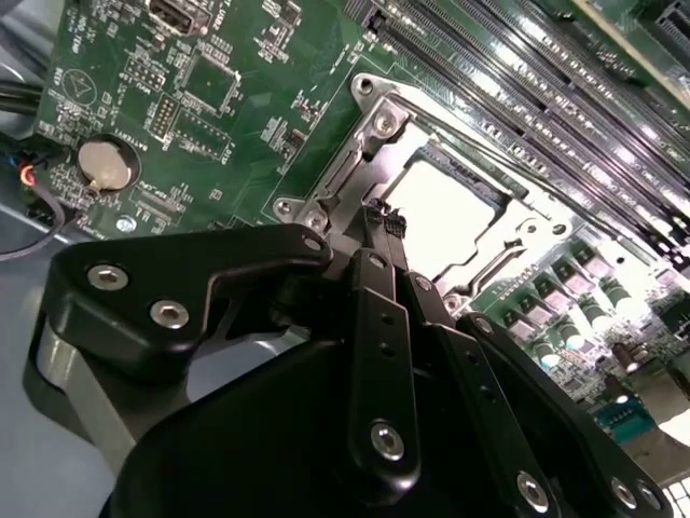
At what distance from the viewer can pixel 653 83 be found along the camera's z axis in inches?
5.41

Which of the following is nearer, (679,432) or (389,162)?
(389,162)

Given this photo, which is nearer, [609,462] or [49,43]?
[609,462]

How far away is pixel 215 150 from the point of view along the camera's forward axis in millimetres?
162

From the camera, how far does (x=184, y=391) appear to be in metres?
0.073

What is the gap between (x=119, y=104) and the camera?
15.5 centimetres

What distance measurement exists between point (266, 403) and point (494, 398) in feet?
0.146

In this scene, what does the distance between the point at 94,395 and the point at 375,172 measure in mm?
114

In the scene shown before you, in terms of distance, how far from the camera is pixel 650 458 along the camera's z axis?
205 mm

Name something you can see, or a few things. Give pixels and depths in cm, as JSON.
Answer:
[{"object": "cover", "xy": [384, 124], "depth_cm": 14.7}, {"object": "cpu", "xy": [437, 212], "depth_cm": 16.1}, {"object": "coin battery", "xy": [106, 165], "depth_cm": 16.2}, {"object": "board", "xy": [217, 98], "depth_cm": 15.1}]

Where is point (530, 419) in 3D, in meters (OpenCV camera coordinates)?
(0.043, 0.037, 0.097)

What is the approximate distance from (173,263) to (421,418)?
5.6 cm

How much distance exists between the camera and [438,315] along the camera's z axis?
0.112 meters

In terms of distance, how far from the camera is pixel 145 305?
2.77 inches

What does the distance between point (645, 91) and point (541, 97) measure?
0.109ft

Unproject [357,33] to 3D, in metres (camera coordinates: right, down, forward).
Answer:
(0.004, -0.072, 0.137)

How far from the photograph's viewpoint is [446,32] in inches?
5.21

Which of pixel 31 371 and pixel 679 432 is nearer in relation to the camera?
pixel 31 371
